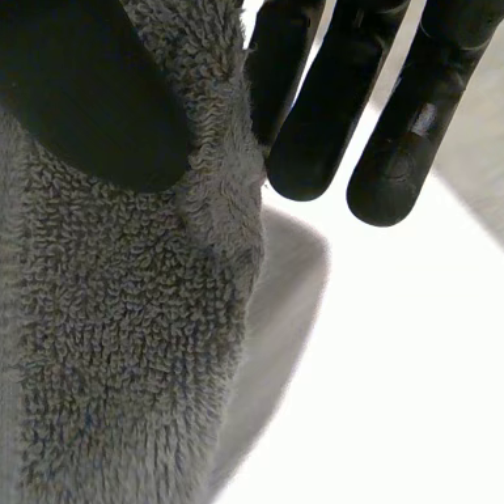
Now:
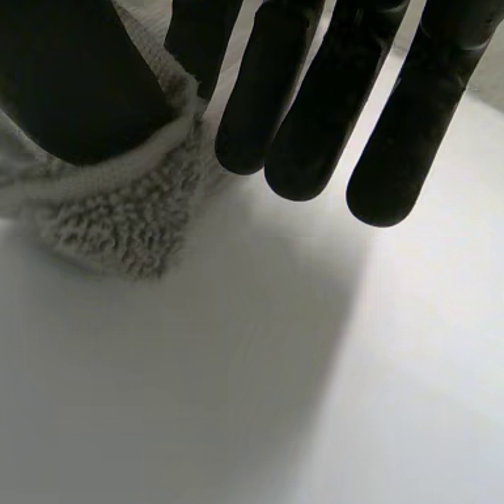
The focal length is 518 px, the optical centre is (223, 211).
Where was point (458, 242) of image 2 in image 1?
[416, 355]
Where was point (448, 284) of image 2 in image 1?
[386, 388]
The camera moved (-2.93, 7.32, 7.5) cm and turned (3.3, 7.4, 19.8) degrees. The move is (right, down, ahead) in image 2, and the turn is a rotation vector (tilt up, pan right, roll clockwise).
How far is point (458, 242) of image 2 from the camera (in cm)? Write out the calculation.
In image 1: (416, 355)
Lens distortion: small
Corrected for the turn = (416, 355) rotated by (-3.3, -7.4, -19.8) degrees = (387, 319)
Parallax in y = 319 - 242 = 77 px
Pixels from centre = 319 - 211 = 108 px
Depth = (focal length × move down - pixels from centre × move ahead) / parallax = (518 × 7.32 - 108 × 7.5) / 77 = (3791.76 - 810) / 77 = 2981.76 / 77 = 38.7 cm
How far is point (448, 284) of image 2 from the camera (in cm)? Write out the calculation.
In image 1: (386, 388)
Lens distortion: small
Corrected for the turn = (386, 388) rotated by (-3.3, -7.4, -19.8) degrees = (372, 360)
Parallax in x = 372 - 448 = -76 px
Pixels from centre = 372 - 223 = 149 px
Depth = (focal length × move right - pixels from centre × move ahead) / parallax = (518 × (-2.93) - 149 × 7.5) / (-76) = (-1517.74 - 1117.5) / (-76) = -2635.24 / (-76) = 34.7 cm
